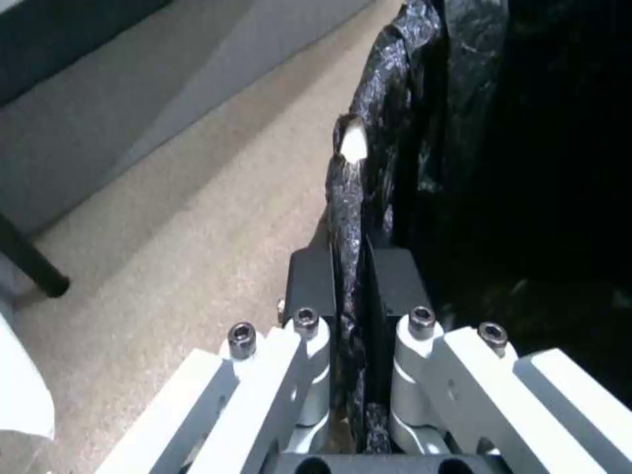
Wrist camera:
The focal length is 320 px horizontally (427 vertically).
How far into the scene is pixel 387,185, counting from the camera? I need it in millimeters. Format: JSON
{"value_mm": 145}
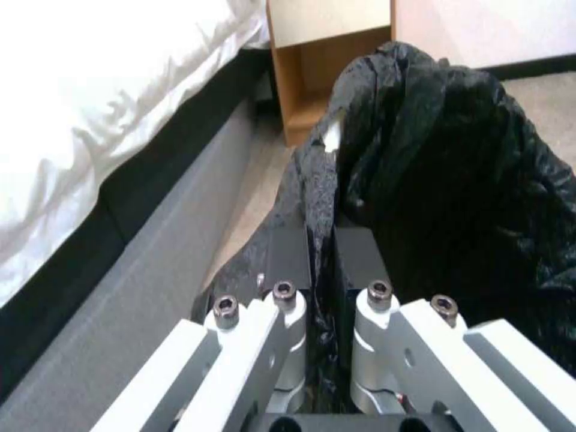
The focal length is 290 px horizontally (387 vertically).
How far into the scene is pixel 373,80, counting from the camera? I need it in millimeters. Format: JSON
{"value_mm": 151}
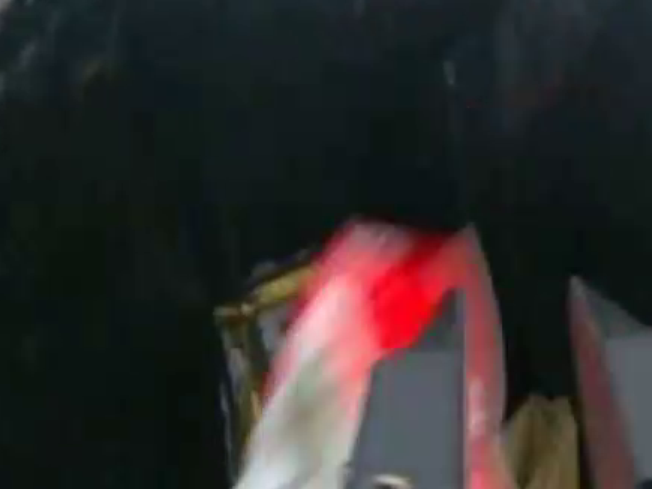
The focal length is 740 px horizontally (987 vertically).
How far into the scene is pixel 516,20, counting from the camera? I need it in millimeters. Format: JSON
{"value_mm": 220}
